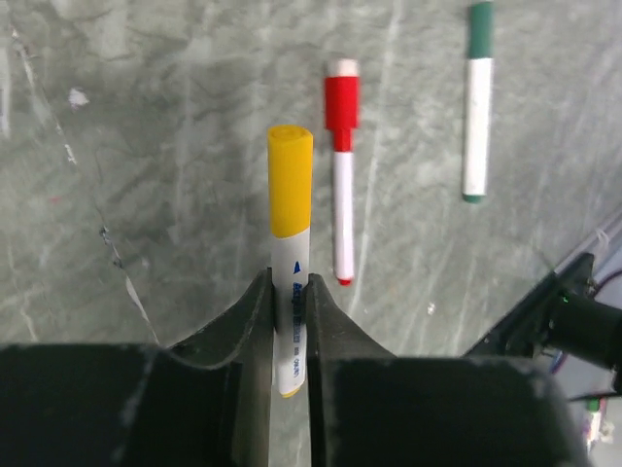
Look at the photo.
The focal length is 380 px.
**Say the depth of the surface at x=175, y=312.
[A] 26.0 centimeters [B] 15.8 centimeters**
B

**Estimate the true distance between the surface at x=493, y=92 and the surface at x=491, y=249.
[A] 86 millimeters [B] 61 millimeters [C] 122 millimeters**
C

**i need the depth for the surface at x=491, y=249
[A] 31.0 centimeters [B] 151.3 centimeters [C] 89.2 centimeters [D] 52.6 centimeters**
A

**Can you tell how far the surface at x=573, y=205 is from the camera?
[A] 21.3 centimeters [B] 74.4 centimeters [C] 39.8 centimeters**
C

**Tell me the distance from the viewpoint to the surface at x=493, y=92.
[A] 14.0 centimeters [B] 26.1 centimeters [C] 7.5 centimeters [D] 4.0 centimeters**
B

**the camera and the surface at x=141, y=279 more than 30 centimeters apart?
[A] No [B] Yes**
A

